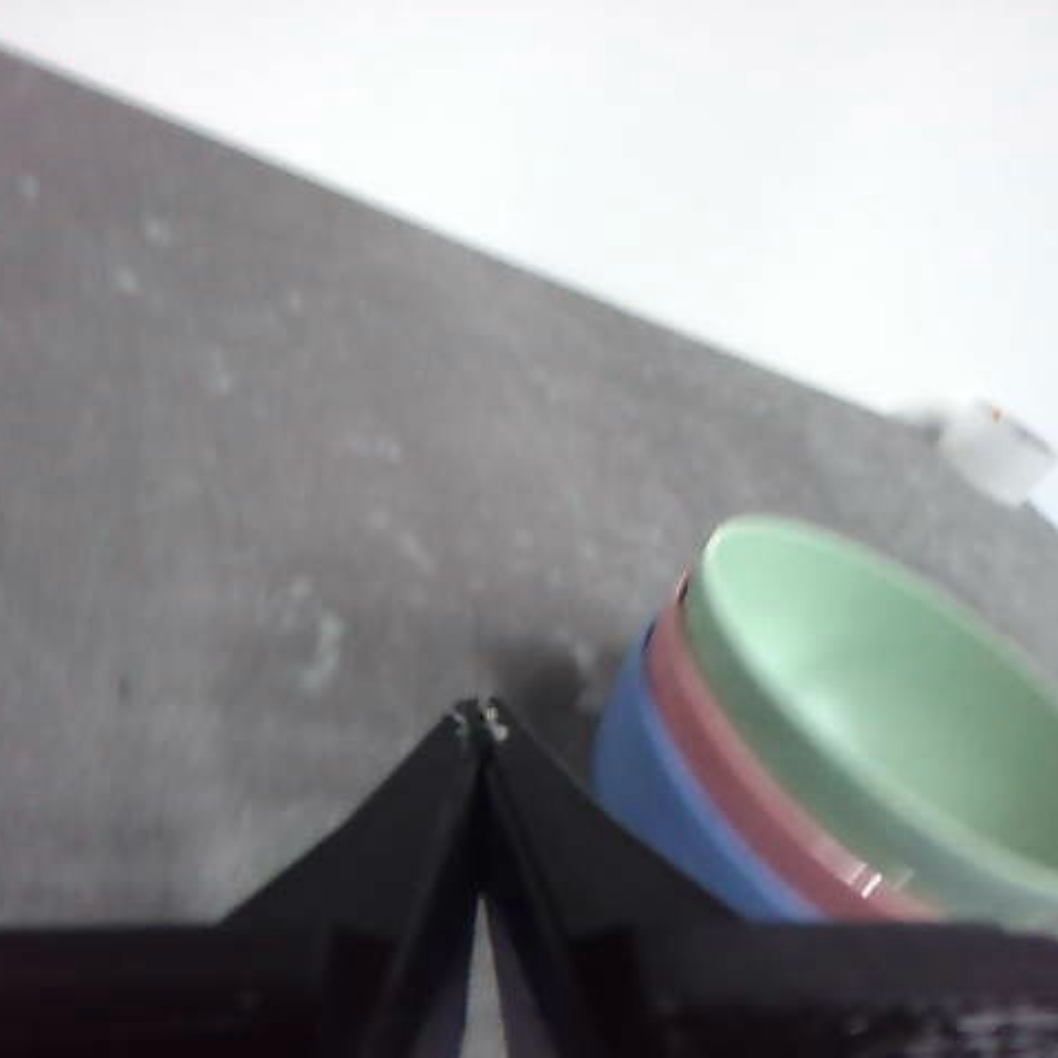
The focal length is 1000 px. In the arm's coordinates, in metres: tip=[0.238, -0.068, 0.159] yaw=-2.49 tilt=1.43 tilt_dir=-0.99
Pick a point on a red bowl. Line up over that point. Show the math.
Red bowl: pixel (737, 774)
Going straight down, the gripper lands: below the image
Gap right in the image ≈ 0.098 m
Gap up in the image ≈ 0.086 m
Image right, in the arm's axes = (cos(yaw), sin(yaw)) = (cos(-2.49), sin(-2.49)) = (-0.795, -0.606)
Image up, in the arm's axes = (-sin(yaw), cos(yaw)) = (0.606, -0.795)
Move = gap right * image right + gap up * image up = 0.098 * (-0.795, -0.606) + 0.086 * (0.606, -0.795) = (-0.026, -0.128) m
Goal = tip + move = (0.238, -0.068) + (-0.026, -0.128) = (0.212, -0.196) m
Length of the move = sqrt((-0.026)^2 + (-0.128)^2) = 0.131 m
Lined up before the move (within 0.02 m)? 0.131 >= 0.02, so no
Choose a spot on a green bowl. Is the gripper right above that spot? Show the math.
Green bowl: pixel (902, 717)
Going straight down, the gripper lands: below the image
Gap right in the image ≈ 0.207 m
Gap up in the image ≈ 0.182 m
Image right, in the arm's axes = (cos(yaw), sin(yaw)) = (cos(-2.49), sin(-2.49)) = (-0.795, -0.606)
Image up, in the arm's axes = (-sin(yaw), cos(yaw)) = (0.606, -0.795)
Move = gap right * image right + gap up * image up = 0.207 * (-0.795, -0.606) + 0.182 * (0.606, -0.795) = (-0.054, -0.270) m
Goal = tip + move = (0.238, -0.068) + (-0.054, -0.270) = (0.184, -0.338) m
Length of the move = sqrt((-0.054)^2 + (-0.270)^2) = 0.275 m
Lined up (within 0.02 m)? 0.275 >= 0.02, so no
